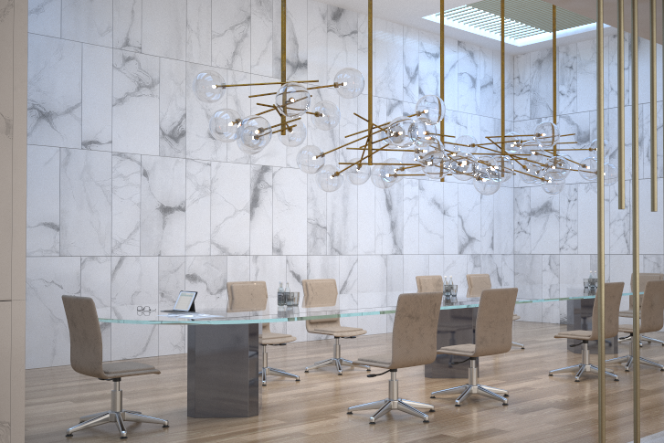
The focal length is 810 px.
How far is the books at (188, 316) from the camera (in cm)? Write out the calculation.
Edges: (167, 316), (215, 316)
Real span: about 35.1 cm
Apparent span = 215 - 167 = 48 px
Depth = focal length * real span / apparent span = 810 * 35.1 / 48 = 592.3 cm
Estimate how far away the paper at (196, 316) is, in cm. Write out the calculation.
Edges: (176, 316), (221, 316)
Real span: about 33.0 cm
Apparent span = 221 - 176 = 45 px
Depth = focal length * real span / apparent span = 810 * 33.0 / 45 = 594.0 cm
